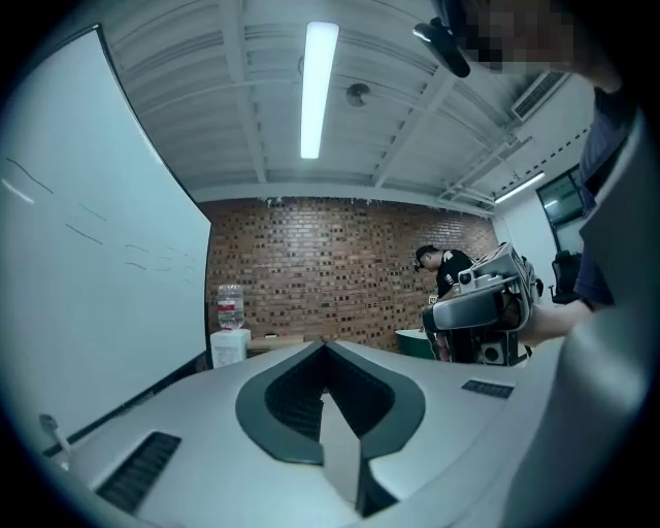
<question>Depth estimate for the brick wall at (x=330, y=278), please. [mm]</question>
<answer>1748 millimeters.</answer>
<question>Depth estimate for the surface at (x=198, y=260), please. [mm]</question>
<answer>761 millimeters.</answer>
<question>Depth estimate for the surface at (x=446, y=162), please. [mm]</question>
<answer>1779 millimeters.</answer>
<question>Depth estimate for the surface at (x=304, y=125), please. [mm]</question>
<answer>1016 millimeters.</answer>
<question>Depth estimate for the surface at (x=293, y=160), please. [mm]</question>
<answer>1804 millimeters.</answer>
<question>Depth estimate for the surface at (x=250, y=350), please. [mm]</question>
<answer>1164 millimeters.</answer>
